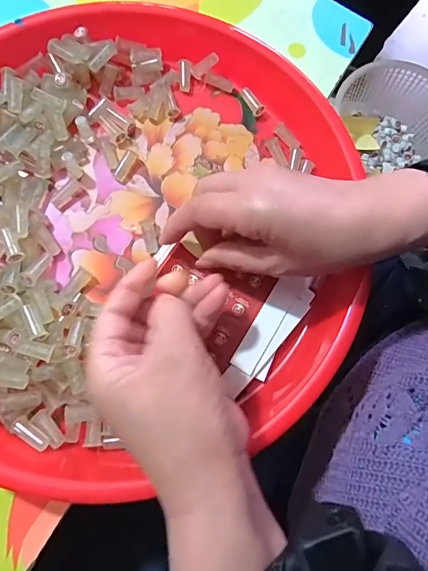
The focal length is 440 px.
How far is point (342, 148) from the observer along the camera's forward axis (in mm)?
307

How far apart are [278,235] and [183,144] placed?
0.136m

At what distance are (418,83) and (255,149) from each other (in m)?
0.604

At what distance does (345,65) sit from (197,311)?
10.02 inches

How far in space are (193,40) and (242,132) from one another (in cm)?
8.1

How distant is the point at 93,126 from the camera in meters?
0.334

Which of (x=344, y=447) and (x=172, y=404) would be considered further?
(x=344, y=447)

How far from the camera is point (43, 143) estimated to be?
0.316 m

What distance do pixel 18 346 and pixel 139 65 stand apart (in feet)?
0.732

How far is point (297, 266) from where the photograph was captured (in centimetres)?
26.0

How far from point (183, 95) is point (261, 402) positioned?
241 millimetres

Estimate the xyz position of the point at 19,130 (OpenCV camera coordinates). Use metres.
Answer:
(-0.140, -0.115, 0.318)

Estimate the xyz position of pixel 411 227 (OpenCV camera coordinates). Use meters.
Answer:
(0.112, -0.034, 0.241)

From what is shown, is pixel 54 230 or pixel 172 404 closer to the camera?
pixel 172 404

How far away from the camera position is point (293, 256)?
256mm

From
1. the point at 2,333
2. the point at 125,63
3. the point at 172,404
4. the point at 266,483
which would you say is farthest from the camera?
the point at 266,483

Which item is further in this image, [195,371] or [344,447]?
[344,447]

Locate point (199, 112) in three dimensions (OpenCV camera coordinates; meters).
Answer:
(-0.011, -0.141, 0.341)

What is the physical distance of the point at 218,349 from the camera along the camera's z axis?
1.010 ft

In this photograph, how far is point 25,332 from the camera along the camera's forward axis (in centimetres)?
29.2

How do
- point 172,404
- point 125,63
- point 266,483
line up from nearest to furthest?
1. point 172,404
2. point 125,63
3. point 266,483

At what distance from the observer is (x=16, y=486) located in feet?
0.878

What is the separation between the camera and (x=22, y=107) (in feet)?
1.035
